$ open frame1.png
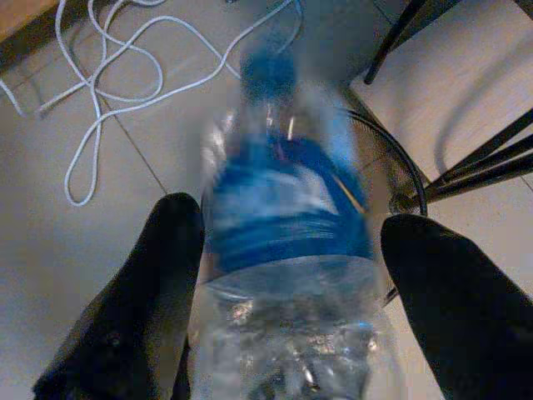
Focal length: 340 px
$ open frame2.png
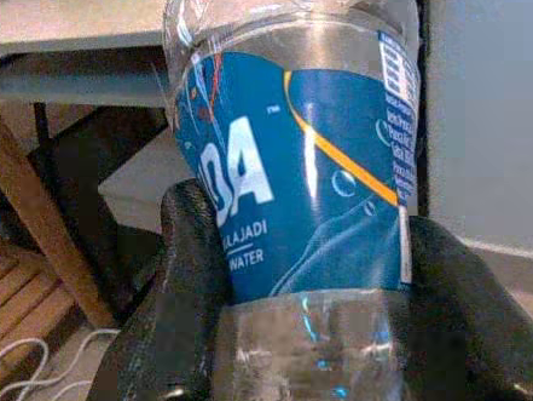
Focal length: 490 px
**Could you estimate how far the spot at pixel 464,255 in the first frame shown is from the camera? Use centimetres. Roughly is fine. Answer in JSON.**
{"estimate_cm": 7}

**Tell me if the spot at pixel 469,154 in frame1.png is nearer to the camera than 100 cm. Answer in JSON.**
{"estimate": true}

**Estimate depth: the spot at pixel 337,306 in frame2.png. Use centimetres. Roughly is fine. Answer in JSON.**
{"estimate_cm": 7}

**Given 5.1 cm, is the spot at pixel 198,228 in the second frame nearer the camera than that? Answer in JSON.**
{"estimate": false}

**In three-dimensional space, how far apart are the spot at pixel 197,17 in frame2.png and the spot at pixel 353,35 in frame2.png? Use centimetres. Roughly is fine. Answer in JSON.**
{"estimate_cm": 3}

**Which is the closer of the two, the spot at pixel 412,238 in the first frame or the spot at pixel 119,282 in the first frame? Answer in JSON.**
{"estimate": "spot at pixel 119,282 in the first frame"}

